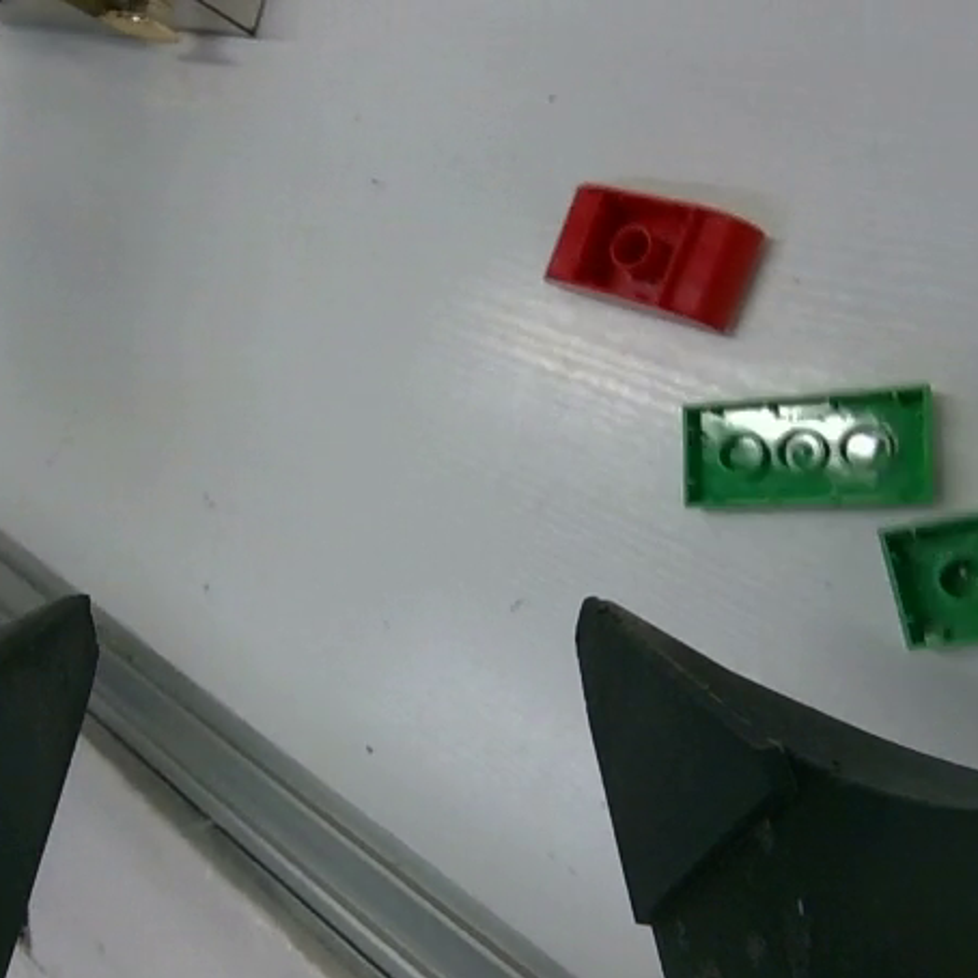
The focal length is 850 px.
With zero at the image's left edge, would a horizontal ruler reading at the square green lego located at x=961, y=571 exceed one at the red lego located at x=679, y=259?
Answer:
yes
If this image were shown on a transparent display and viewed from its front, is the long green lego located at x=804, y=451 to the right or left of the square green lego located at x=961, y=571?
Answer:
left
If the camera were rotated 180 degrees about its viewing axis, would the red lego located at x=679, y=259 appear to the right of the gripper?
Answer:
no
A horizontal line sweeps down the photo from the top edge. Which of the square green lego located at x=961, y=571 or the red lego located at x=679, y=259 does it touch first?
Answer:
the red lego
